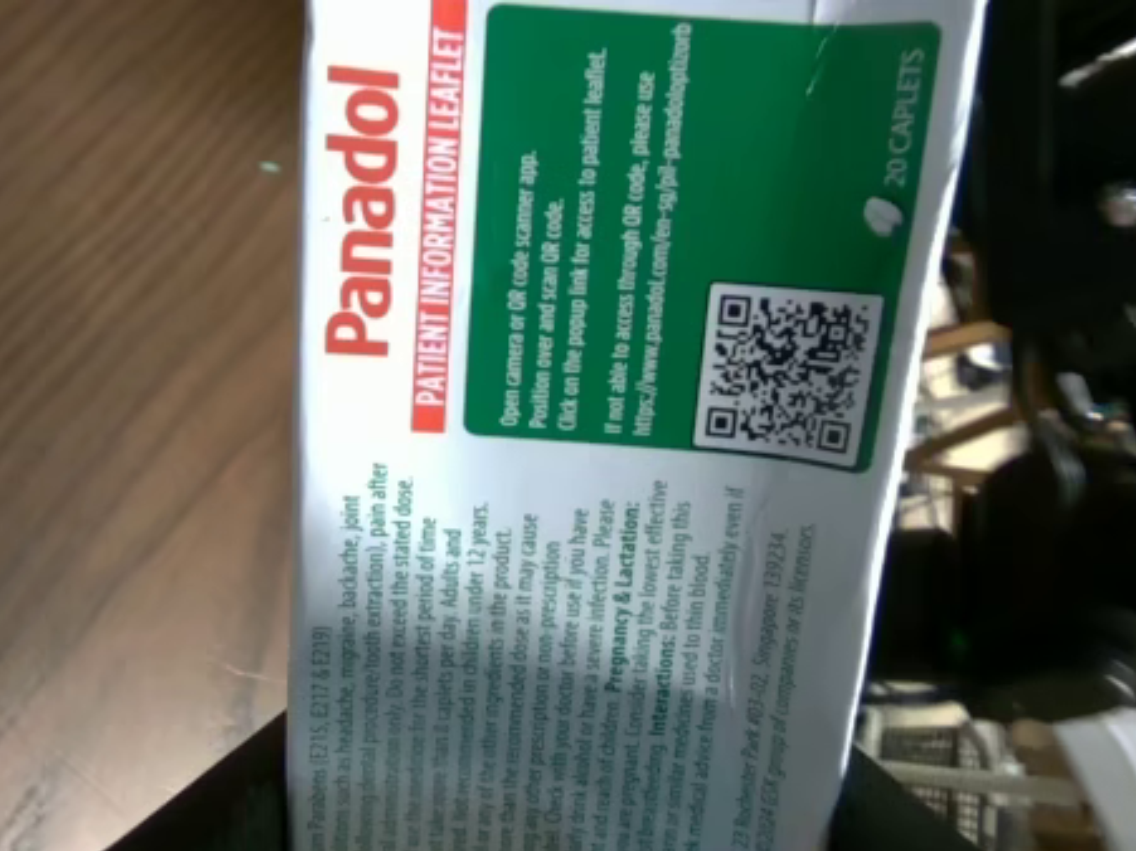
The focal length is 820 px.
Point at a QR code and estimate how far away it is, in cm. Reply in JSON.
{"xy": [789, 343], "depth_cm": 6.3}
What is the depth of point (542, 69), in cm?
6.0
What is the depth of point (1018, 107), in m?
0.140
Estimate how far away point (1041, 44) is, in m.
0.136
